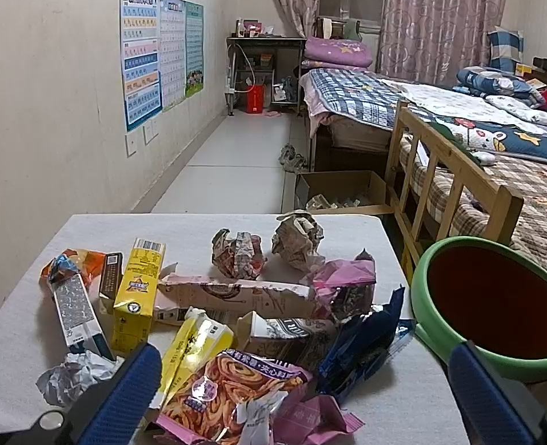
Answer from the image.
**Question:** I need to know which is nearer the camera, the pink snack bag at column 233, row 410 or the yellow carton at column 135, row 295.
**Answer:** pink snack bag

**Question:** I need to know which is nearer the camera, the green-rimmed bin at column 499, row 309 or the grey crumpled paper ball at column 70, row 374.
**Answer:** grey crumpled paper ball

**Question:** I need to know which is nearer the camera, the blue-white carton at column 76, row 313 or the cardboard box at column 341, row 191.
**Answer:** blue-white carton

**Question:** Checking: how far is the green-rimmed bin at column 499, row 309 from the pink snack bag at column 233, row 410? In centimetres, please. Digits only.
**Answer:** 44.7

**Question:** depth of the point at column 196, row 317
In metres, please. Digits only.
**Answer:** 0.298

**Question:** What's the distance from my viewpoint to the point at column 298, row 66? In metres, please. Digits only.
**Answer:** 3.096

